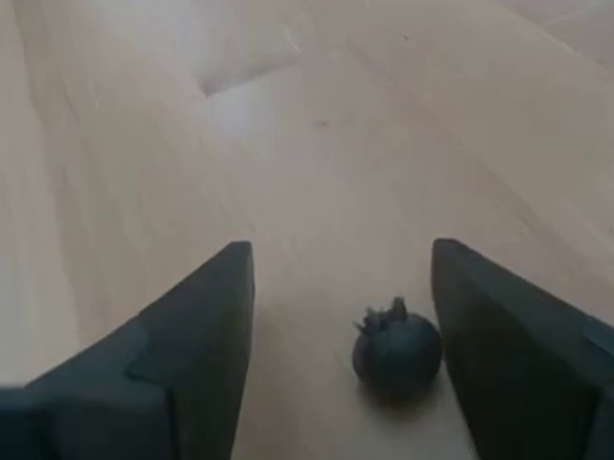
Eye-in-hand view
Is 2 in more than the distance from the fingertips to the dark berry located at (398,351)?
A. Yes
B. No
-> A
